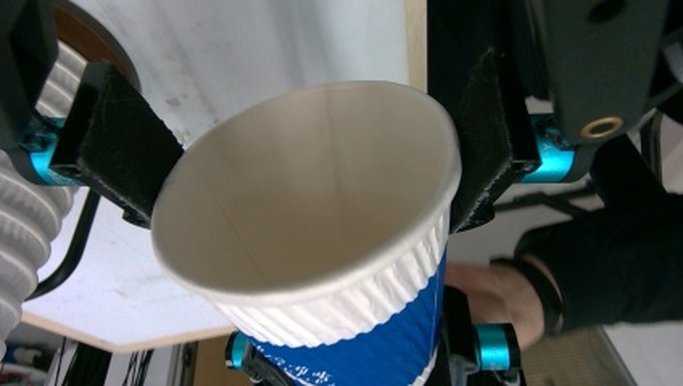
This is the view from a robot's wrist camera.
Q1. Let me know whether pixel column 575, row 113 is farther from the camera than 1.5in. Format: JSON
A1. {"result": true}

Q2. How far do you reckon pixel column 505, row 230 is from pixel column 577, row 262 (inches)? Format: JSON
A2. {"result_in": 58.8}

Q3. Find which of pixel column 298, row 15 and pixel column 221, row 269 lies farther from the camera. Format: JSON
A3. {"result": "pixel column 298, row 15"}

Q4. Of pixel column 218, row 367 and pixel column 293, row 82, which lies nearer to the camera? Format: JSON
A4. {"result": "pixel column 293, row 82"}

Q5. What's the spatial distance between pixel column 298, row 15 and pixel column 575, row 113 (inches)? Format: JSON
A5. {"result_in": 7.2}

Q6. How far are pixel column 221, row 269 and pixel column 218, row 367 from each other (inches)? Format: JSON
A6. {"result_in": 83.2}

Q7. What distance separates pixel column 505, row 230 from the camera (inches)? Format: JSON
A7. {"result_in": 65.3}

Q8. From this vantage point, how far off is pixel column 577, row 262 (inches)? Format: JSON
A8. {"result_in": 11.3}

